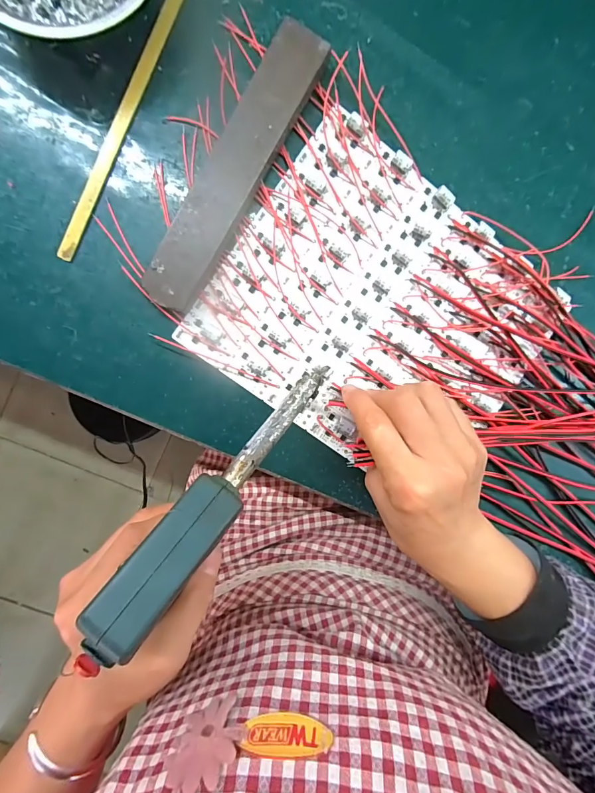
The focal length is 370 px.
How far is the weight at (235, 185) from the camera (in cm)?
25.1
